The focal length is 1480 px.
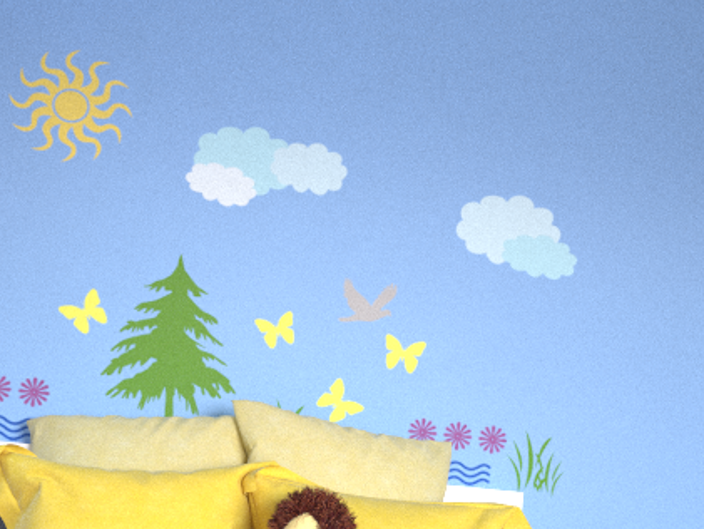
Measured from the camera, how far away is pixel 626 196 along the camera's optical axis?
412 cm

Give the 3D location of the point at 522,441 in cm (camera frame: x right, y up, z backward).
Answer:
(46, -47, -398)

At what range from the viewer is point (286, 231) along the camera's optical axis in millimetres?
3911

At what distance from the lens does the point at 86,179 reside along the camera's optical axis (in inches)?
150

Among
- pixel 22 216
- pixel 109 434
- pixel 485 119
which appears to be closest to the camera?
pixel 109 434

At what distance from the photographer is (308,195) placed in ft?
12.9

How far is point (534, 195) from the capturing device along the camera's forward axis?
160 inches

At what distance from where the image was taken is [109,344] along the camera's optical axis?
378 cm

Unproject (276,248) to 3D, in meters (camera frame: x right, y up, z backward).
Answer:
(-0.20, 0.04, -3.90)

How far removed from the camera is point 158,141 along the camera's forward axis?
12.7 ft

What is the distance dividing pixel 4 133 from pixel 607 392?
1.74 m

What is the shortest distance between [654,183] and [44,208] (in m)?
1.66

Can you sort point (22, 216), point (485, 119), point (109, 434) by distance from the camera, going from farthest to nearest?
1. point (485, 119)
2. point (22, 216)
3. point (109, 434)

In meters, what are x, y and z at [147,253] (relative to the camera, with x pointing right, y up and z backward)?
(-0.53, 0.03, -3.83)

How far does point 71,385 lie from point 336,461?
74 cm

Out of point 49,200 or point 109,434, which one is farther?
point 49,200

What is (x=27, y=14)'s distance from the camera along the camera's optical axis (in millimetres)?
3839

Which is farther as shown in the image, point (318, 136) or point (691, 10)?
point (691, 10)

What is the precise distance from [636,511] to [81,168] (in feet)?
5.72

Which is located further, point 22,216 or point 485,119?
point 485,119

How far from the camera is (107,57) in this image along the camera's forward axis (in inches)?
152

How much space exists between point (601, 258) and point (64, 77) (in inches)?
59.6

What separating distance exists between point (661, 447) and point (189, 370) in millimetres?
1307
